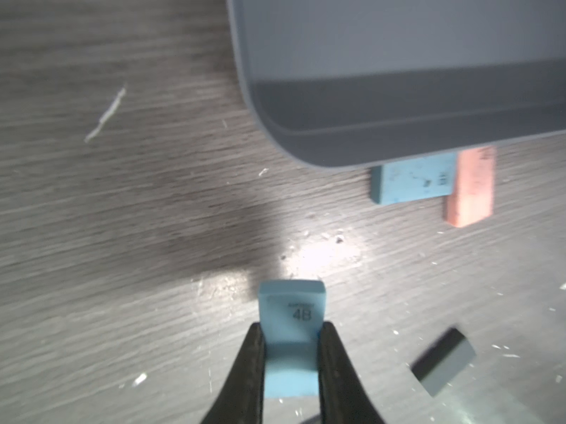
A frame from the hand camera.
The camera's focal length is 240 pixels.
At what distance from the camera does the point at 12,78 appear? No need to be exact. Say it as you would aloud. Eight centimetres
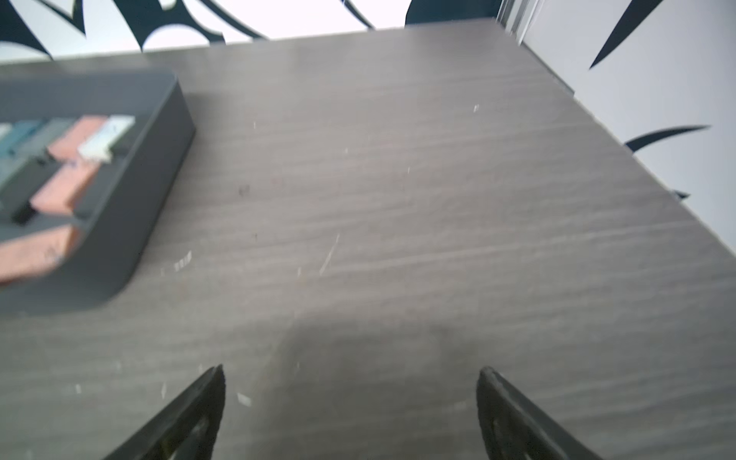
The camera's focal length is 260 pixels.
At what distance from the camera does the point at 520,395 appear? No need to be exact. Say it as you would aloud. Eight centimetres
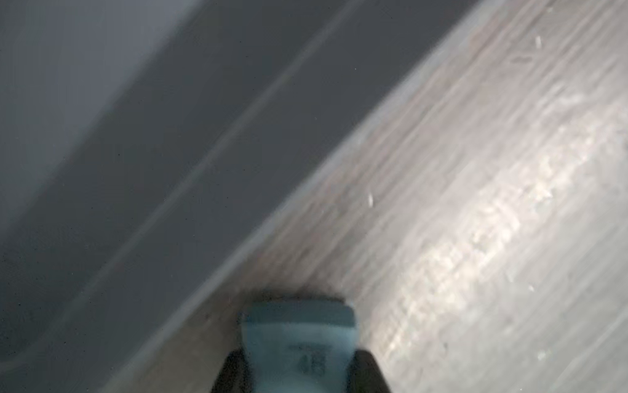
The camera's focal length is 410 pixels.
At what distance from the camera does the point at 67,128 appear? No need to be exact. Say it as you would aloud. Eight centimetres
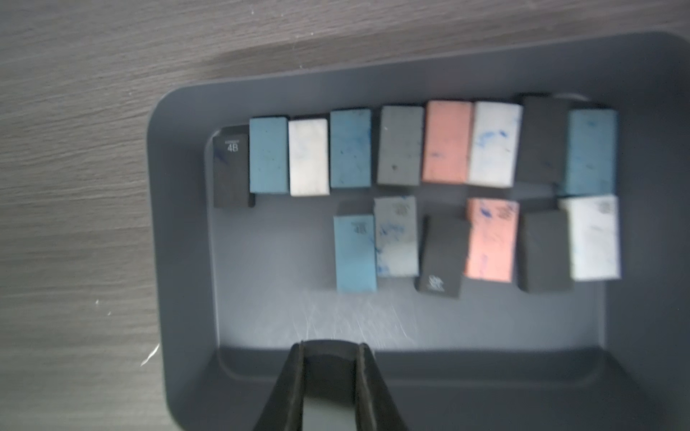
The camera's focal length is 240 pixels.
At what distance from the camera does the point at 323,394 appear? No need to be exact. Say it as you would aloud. Eight centimetres
